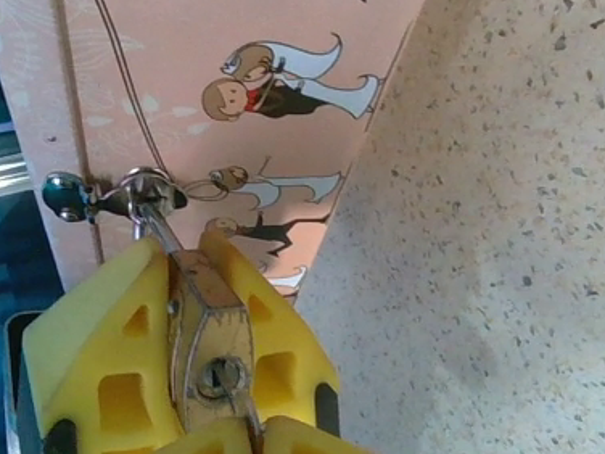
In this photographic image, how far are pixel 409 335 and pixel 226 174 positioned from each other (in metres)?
0.137

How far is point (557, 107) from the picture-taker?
16.8 centimetres

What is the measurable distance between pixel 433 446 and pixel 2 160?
2.563 feet

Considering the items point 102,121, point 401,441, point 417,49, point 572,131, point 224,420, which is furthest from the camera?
point 401,441

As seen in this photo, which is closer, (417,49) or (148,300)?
(148,300)

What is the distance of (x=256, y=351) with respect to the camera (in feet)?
0.408

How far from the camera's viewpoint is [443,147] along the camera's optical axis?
219 mm

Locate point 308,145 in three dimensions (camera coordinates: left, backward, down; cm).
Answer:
(-0.1, -17.2, -2.2)

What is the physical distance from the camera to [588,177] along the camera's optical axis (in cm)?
16.5

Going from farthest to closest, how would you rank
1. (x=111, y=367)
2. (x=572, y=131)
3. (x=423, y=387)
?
(x=423, y=387) → (x=572, y=131) → (x=111, y=367)

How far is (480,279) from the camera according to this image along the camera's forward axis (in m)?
0.218

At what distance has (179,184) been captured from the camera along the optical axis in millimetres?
164

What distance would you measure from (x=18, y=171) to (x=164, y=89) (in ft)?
2.689

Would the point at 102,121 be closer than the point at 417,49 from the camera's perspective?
Yes

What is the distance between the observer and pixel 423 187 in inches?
9.27

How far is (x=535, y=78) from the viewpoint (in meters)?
0.173

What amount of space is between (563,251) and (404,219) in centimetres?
8.3

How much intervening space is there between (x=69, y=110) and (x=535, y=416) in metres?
0.170

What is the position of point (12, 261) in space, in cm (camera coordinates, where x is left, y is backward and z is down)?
(39.3, -82.3, 4.7)

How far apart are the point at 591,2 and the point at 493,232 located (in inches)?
3.03

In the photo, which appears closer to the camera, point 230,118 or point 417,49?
point 230,118

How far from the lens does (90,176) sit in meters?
0.155

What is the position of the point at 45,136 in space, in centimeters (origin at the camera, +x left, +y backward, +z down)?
(5.9, -14.1, -2.1)
